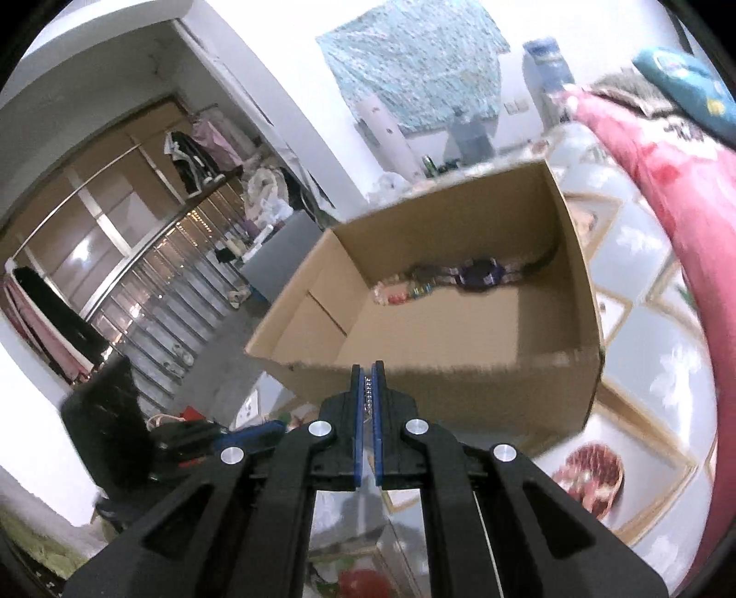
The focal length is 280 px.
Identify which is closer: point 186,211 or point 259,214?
point 259,214

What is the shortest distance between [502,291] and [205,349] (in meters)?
2.530

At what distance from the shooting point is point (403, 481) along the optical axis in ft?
0.220

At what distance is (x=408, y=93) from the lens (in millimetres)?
1672

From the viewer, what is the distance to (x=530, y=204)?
24.6 centimetres

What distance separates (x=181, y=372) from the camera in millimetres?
2085

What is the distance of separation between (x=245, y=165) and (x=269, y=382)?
7.404ft

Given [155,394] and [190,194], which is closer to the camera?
[155,394]

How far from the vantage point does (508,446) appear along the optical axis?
0.066 m

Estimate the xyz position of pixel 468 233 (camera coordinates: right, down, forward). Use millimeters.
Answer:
(122, -83, 311)

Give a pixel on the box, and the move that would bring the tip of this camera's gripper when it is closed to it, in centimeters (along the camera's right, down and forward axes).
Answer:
(442, 391), offset (4.4, 1.4, 2.6)

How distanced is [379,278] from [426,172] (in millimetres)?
1951

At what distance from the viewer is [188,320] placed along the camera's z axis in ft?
7.312

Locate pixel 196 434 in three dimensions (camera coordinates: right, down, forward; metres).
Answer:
(-0.135, 0.105, 0.180)

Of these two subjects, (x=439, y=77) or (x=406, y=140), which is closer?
(x=439, y=77)

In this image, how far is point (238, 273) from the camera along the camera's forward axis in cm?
256.5

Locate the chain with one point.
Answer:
(367, 391)

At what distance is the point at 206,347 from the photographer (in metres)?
2.231

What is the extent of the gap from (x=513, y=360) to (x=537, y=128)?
217.0 cm

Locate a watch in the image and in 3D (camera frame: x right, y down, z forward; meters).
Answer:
[481,274], at (0.132, -0.034, 0.301)
